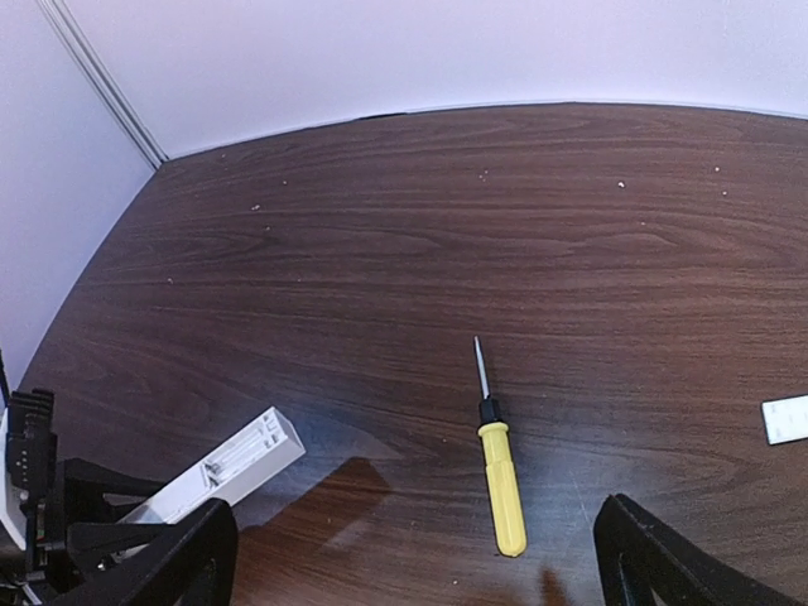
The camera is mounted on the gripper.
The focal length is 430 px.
Q: fingertips to the screwdriver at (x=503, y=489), forward component along the tool axis only?
A: around 4.0 inches
Q: L/R offset to the screwdriver from the tips?
A: 2.0 inches right
